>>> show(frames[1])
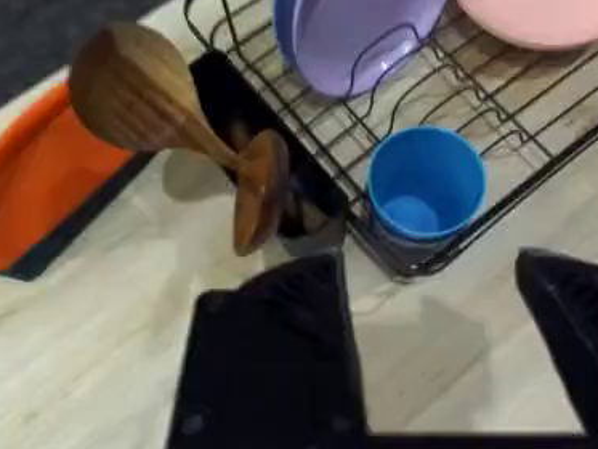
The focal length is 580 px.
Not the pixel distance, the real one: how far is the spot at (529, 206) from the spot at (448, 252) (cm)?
9.1 cm
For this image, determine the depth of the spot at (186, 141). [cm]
37.2 cm
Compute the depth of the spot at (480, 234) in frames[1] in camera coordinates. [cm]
50.1 cm
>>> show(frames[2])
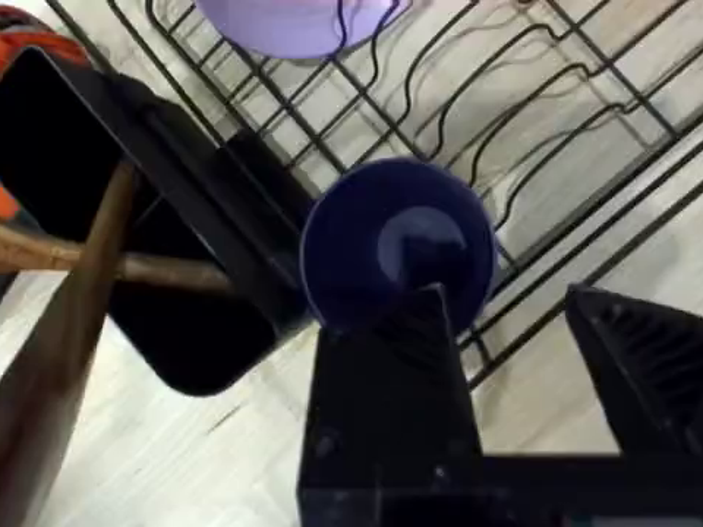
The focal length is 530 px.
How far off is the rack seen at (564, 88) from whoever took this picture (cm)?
30.3 cm
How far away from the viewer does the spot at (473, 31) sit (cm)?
31.1 cm
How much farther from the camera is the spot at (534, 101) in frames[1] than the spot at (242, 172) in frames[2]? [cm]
26.0 cm
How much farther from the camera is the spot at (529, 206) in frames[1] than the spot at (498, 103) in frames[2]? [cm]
21.1 cm
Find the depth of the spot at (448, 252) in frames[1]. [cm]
49.9 cm
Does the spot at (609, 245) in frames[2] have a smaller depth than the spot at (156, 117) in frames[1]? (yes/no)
yes
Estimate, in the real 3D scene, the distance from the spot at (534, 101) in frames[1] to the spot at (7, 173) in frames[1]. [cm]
46.2 cm
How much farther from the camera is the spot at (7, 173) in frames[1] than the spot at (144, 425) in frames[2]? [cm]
8.6 cm
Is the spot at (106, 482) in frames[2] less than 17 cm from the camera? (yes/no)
no
